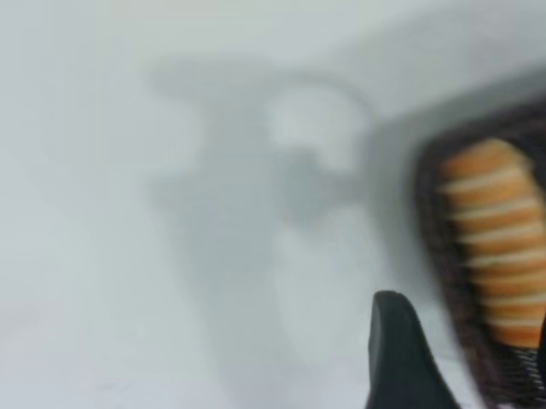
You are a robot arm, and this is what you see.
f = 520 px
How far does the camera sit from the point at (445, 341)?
It's roughly 439 millimeters from the lens.
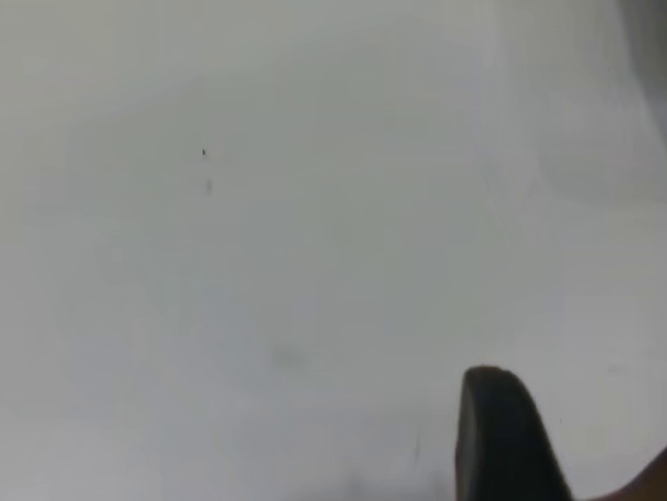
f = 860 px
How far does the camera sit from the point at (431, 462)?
It's roughly 469 millimeters from the lens.
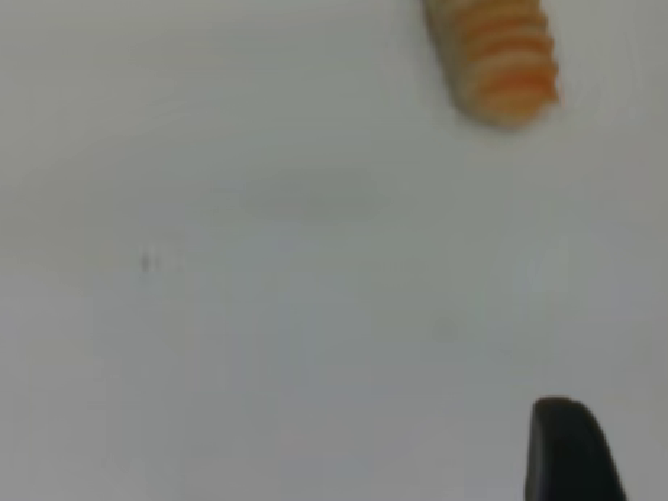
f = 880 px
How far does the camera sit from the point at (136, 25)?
It's roughly 548 millimeters from the lens.
